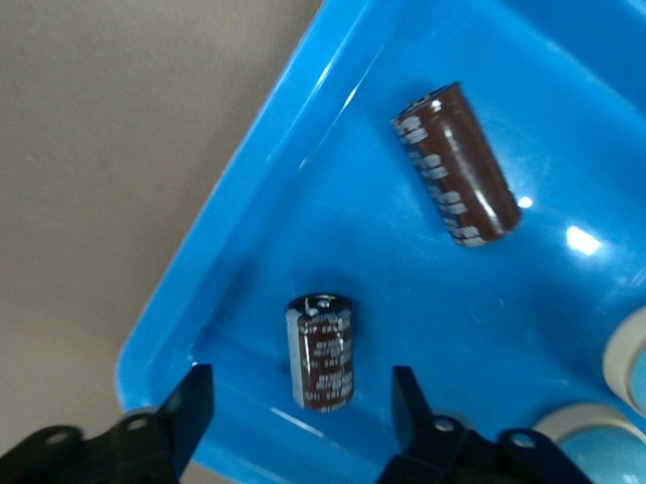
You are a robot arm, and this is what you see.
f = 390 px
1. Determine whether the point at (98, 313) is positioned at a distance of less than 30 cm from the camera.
yes
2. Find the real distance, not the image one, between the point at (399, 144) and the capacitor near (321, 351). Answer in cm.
9.5 cm
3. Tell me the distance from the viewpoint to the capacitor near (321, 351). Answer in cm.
16.7 cm
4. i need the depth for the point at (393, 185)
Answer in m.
0.174 m
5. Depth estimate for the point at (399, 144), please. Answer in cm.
16.9 cm
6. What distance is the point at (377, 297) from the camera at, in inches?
7.5 in
